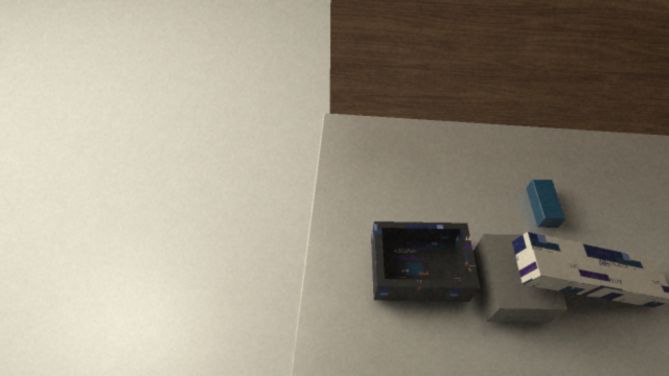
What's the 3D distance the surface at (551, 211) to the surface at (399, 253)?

199 mm

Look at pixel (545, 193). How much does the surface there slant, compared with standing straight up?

90°

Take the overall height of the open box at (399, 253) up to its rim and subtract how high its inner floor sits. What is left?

33 mm

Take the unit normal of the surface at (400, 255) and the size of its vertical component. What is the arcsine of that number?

90°

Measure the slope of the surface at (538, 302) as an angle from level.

0°

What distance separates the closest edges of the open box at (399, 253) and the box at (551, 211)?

105 mm

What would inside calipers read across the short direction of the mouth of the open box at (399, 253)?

63 mm

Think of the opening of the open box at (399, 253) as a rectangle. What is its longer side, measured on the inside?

92 mm

